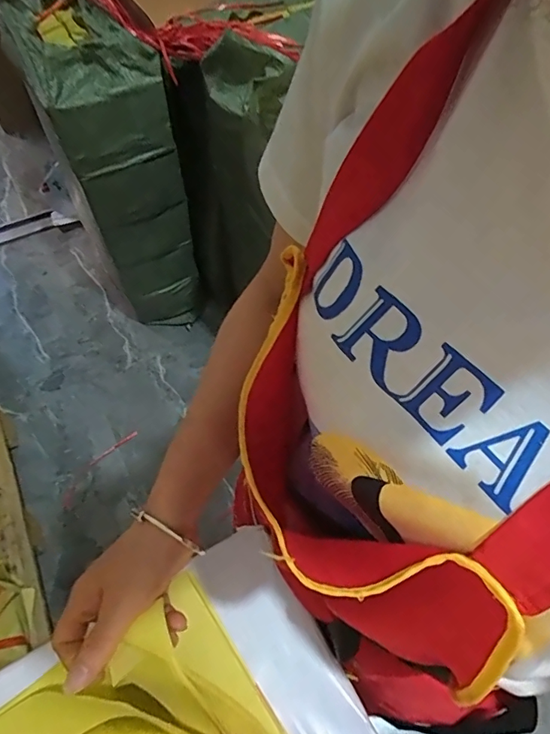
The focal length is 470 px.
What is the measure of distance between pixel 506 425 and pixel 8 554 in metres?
1.312

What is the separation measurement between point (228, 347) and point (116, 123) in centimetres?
87.6

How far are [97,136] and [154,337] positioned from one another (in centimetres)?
77.7

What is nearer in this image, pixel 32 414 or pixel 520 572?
pixel 520 572

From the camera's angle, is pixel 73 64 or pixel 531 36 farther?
pixel 73 64

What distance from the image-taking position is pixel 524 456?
0.152 metres

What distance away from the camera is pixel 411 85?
163 mm

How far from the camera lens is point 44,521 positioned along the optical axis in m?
1.266

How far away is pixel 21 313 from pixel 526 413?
1826 millimetres

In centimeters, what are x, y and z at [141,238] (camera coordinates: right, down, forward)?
(-37.5, -36.2, 130.5)

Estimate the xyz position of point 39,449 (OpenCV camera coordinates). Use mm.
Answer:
(-693, 243, 1384)

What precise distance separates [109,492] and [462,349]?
1363mm

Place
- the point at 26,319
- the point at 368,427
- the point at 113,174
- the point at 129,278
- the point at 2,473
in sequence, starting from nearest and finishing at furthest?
the point at 368,427
the point at 113,174
the point at 2,473
the point at 129,278
the point at 26,319

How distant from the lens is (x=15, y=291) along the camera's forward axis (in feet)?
5.632

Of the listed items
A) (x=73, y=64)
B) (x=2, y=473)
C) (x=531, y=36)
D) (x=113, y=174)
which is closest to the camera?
(x=531, y=36)

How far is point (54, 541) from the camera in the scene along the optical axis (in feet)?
4.074

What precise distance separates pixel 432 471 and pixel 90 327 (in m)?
1.677

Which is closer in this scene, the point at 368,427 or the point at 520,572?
the point at 520,572

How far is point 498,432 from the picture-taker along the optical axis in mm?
158

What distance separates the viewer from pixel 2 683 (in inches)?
13.72

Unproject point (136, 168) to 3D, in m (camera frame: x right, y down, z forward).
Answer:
(-0.333, -0.477, 1.115)

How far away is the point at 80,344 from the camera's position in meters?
1.643

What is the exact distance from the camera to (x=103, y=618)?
0.299 metres
